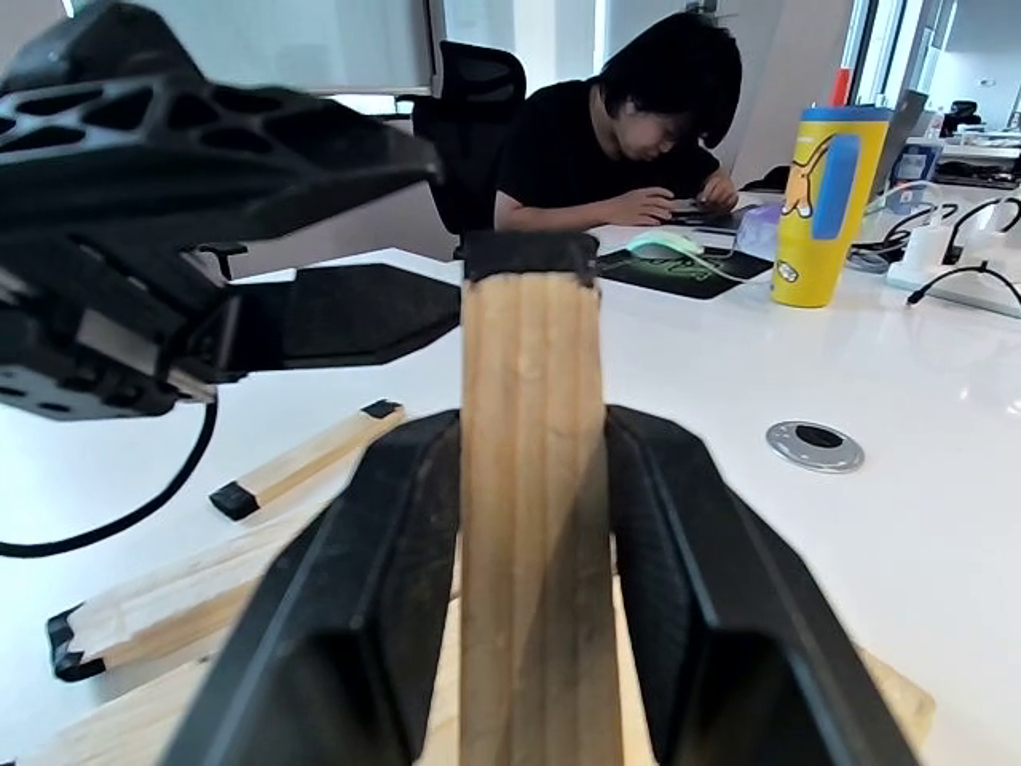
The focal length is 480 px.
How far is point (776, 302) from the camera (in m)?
0.590
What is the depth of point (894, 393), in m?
0.393
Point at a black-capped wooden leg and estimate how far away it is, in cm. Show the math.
Pixel: (538, 529)
Opposite edges: (461, 499), (607, 499)
Span in pixels = 607 - 461 = 146 px
Actual span: about 2.6 cm
Distance = focal length * actual span / span in pixels = 480 * 2.6 / 146 = 8.5 cm
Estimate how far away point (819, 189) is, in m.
0.504
